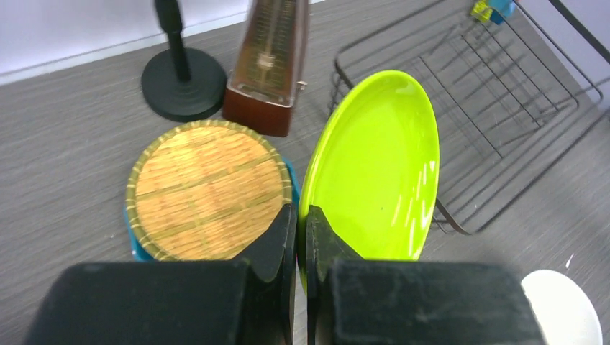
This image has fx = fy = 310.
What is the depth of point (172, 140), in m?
0.359
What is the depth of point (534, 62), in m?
0.586
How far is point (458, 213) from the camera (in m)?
0.446
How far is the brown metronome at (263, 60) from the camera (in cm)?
32.4
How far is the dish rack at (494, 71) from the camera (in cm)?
52.3
